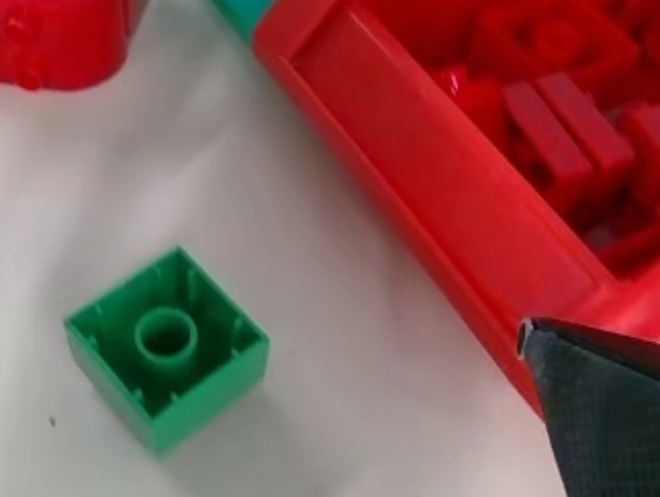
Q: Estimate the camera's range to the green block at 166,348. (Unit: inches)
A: 7.5
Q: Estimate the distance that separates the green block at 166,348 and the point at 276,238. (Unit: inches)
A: 1.8
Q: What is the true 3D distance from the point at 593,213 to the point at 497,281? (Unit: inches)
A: 1.8
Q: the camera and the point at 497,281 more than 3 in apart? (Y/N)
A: Y.
